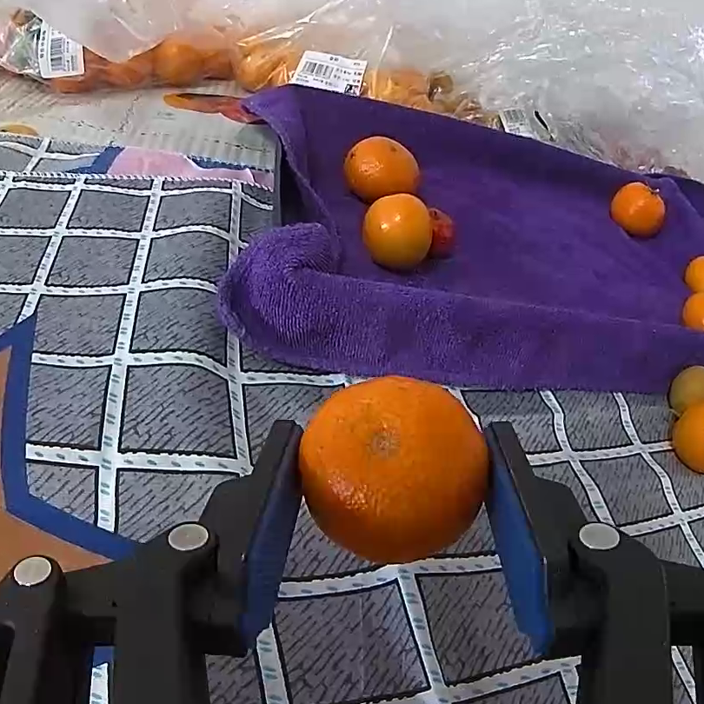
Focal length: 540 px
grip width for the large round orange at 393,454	37 mm
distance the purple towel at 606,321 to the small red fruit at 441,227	93 mm
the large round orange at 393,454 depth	95 mm
